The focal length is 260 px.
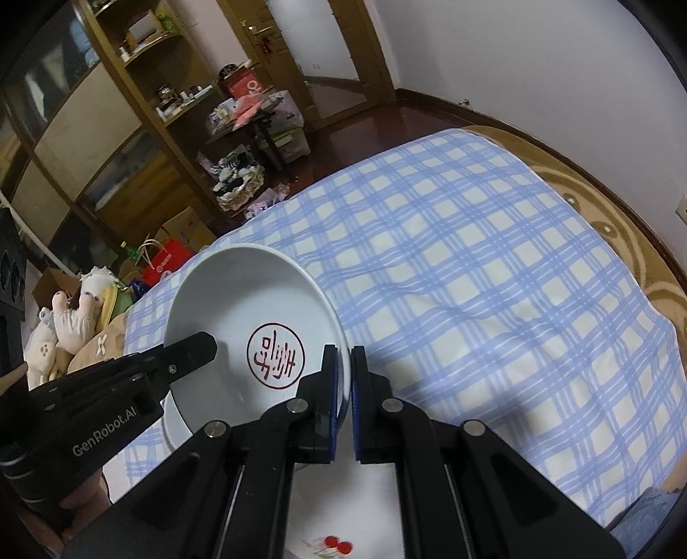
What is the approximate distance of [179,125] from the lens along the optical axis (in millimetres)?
1009

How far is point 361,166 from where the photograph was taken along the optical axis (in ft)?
1.47

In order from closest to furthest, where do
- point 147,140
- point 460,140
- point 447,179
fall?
1. point 447,179
2. point 460,140
3. point 147,140

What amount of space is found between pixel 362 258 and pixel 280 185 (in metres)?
0.99

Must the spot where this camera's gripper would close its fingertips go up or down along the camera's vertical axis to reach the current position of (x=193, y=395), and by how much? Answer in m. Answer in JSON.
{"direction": "down", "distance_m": 0.030}

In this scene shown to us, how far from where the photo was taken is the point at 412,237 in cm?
32.9

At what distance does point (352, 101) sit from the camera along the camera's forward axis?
174.8cm

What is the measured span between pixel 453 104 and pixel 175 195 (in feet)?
5.72

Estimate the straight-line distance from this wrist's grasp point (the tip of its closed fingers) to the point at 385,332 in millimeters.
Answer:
146

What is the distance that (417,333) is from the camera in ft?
0.82

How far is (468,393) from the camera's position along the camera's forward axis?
0.680 feet

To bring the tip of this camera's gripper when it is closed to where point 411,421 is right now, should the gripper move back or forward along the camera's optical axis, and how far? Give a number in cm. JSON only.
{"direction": "back", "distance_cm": 6.0}

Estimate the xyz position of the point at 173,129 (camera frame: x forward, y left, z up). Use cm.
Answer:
(96.8, 86.0, 79.2)

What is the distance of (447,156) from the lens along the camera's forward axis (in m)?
0.39

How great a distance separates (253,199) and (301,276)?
127.5 cm

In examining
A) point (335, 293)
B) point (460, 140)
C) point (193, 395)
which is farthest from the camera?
point (460, 140)

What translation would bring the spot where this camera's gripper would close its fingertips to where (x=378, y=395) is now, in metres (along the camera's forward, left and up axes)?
(-0.043, -0.012, -0.002)

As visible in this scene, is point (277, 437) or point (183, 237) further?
point (183, 237)

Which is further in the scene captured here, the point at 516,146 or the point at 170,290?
the point at 170,290

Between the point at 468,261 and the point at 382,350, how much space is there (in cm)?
14.1

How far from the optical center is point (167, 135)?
0.91 meters

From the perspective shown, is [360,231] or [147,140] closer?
[360,231]

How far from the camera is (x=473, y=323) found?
0.23 metres

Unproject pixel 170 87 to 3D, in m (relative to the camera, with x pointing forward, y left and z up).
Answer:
(0.887, 0.922, 1.055)

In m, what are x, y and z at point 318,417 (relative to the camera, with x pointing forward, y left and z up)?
(0.075, 0.007, -0.041)

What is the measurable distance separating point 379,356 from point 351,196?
0.27 m

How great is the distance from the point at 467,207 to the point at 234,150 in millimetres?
1440
